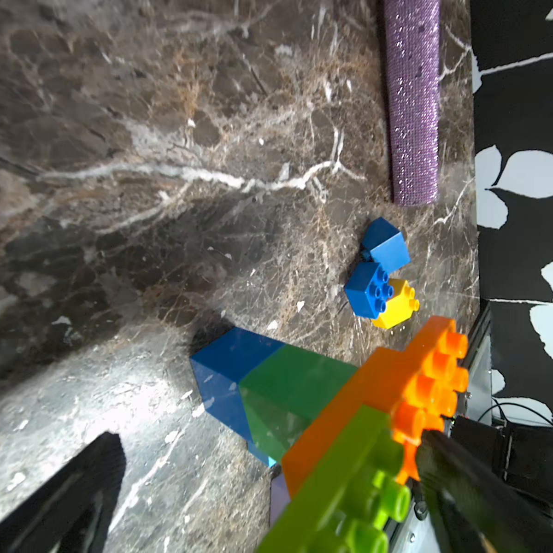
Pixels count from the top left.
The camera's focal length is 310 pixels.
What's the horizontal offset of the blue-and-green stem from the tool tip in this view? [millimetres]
left by 2

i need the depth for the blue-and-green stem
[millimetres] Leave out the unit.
129

